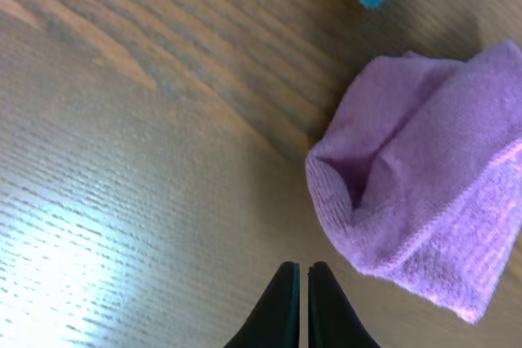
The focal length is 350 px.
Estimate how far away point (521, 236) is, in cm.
25.4
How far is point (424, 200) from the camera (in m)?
0.160
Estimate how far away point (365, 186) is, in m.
0.179
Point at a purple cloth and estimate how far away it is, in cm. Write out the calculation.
Location: (425, 163)
Edge pixels: (377, 276), (477, 55)
Span in the image = √((477 - 377)² + (276 - 55)²) = 243 px
Physical span ≈ 12.0 cm
Depth = focal length · physical span / span in the image = 350 · 12.0 / 243 = 17.3 cm
